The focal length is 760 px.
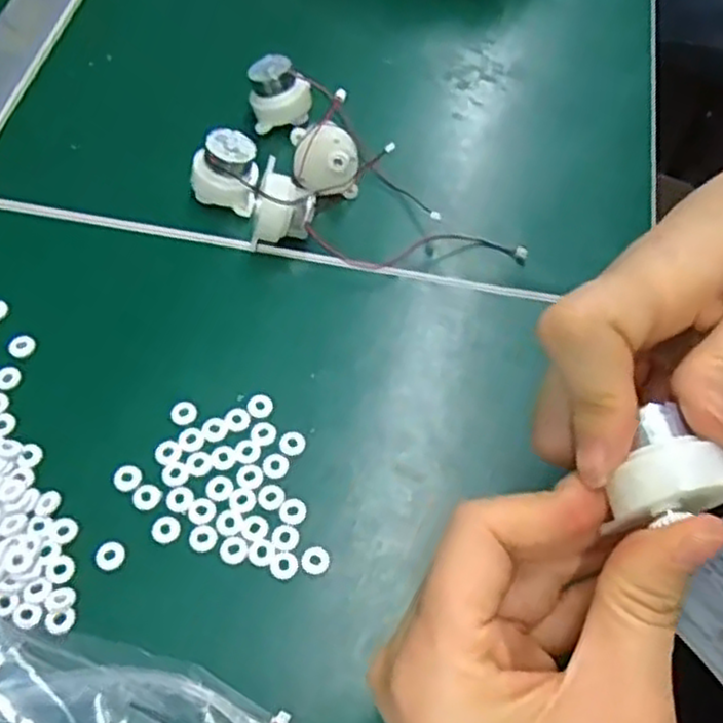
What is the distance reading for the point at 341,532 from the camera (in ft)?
0.995

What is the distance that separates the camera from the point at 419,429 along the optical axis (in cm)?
33.1

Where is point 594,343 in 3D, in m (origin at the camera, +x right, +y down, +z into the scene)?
(0.058, -0.004, 0.189)

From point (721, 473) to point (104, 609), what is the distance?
0.217 m

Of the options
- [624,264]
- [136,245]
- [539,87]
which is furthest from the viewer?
[539,87]

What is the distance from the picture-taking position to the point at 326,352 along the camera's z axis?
1.146 feet

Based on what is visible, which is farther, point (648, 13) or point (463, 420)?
point (648, 13)

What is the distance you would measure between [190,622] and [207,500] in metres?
0.047

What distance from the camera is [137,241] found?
1.225ft

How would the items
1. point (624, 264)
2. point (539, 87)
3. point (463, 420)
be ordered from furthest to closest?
point (539, 87) → point (463, 420) → point (624, 264)

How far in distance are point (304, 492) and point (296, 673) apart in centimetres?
6.9

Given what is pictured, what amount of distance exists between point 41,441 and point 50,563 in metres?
0.053

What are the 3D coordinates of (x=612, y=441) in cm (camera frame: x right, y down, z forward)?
(6.4, 2.0, 19.5)

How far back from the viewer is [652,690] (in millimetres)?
185

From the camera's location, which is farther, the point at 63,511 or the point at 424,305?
the point at 424,305

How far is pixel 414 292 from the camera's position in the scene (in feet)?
1.204

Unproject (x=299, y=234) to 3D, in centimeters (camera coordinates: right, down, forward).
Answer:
(-3.0, -6.1, 36.8)

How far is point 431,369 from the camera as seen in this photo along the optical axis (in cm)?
34.7

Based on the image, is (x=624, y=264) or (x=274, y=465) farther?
(x=274, y=465)

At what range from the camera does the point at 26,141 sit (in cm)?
48.3

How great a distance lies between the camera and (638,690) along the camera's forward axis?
7.27 inches

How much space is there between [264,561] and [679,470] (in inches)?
6.48

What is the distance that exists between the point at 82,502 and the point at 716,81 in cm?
78.1
